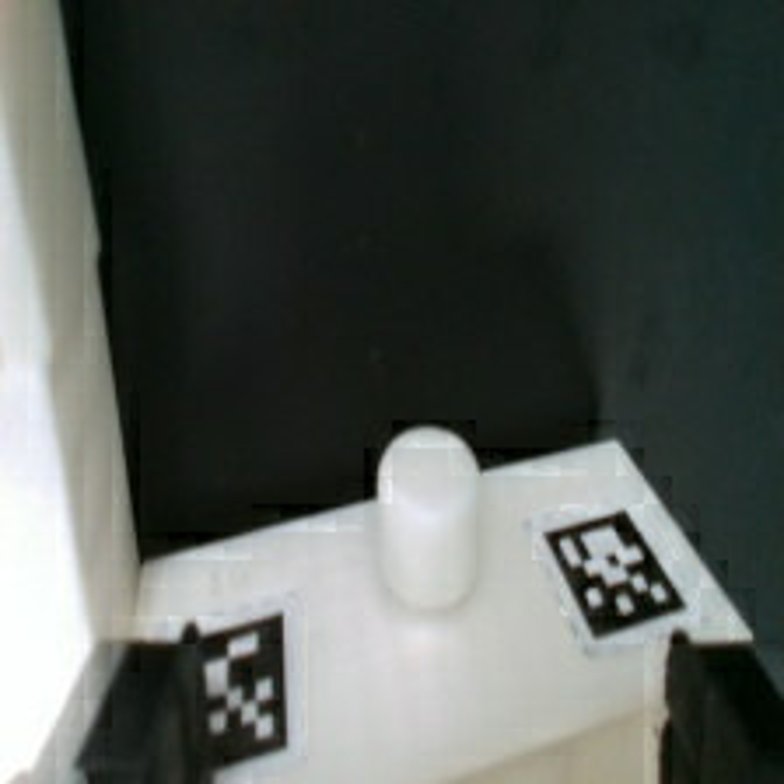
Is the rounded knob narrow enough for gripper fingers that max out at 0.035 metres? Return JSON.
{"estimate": true}
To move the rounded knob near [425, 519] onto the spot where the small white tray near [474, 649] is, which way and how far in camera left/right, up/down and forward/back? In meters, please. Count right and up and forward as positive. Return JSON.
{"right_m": 0.008, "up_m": -0.012, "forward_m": 0.002}
